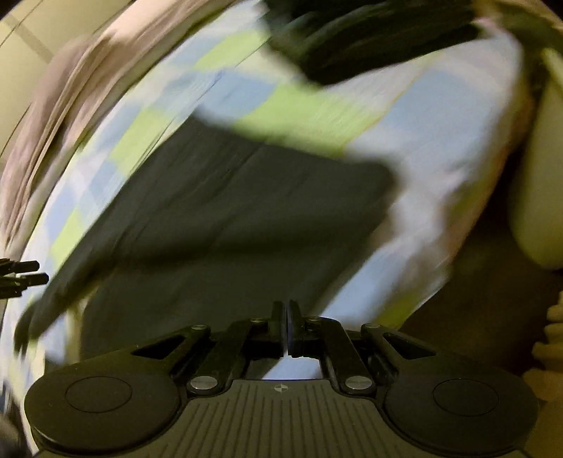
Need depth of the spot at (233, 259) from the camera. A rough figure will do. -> 26 cm
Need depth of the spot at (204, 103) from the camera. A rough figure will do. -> 39 cm
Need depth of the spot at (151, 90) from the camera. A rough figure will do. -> 52 cm
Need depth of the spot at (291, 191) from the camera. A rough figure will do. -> 26 cm
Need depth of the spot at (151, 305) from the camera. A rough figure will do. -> 27 cm
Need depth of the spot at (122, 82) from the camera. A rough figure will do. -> 60 cm
